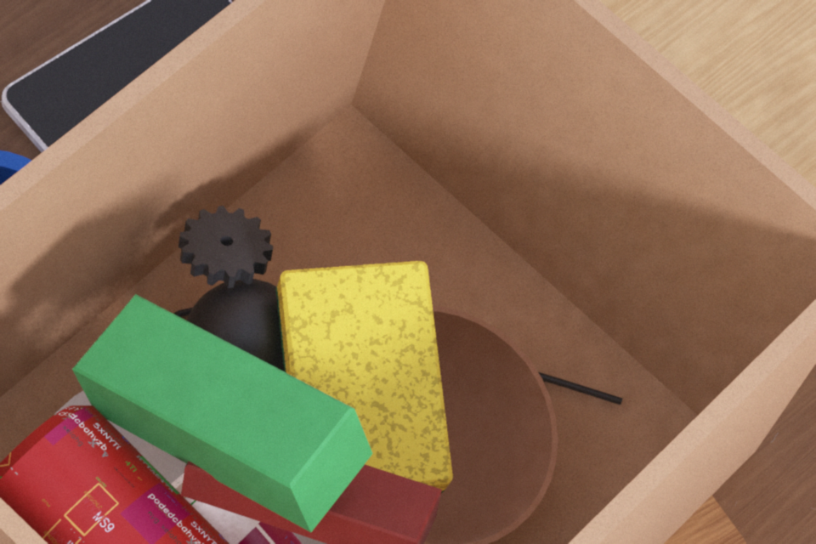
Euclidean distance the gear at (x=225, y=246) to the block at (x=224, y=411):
0.19 m
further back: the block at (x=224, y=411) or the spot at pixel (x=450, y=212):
the spot at pixel (x=450, y=212)
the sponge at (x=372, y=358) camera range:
1.44 m
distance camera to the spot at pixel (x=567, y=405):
1.56 m
